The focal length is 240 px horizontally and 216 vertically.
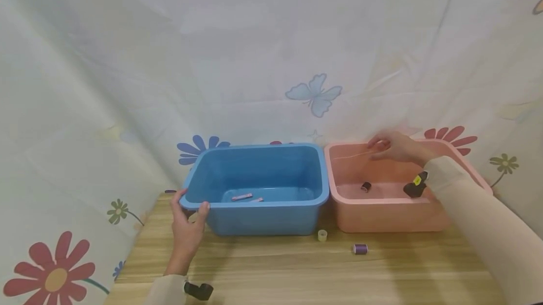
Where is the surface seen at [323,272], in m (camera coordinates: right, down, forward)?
(0.118, 0.303, 0.529)

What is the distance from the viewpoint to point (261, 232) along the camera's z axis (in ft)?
2.003

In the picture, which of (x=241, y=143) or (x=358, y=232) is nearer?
(x=358, y=232)

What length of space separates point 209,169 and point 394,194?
0.537 m

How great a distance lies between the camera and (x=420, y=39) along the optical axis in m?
0.449

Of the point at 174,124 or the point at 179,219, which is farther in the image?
the point at 174,124

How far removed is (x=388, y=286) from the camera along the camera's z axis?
48.7cm

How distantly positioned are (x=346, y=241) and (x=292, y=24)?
0.543 meters

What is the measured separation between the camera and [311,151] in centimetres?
66.4

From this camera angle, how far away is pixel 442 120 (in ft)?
1.894

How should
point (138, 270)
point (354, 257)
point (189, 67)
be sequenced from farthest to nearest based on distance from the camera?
point (138, 270)
point (354, 257)
point (189, 67)

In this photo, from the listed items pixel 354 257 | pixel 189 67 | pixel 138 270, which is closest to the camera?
pixel 189 67

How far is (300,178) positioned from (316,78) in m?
0.336

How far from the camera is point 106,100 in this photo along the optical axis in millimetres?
538

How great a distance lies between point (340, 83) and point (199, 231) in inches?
17.98

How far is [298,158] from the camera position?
2.249 ft

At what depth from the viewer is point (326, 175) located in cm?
54.2

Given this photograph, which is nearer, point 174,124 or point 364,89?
point 364,89

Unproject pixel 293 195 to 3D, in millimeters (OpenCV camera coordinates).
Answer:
(68, 148, 726)

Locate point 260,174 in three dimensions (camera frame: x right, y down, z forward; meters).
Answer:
(-0.033, 0.075, 0.736)

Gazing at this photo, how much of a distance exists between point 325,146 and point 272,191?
9.00 inches

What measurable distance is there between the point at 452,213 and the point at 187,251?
486 mm

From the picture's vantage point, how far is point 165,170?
2.381 ft
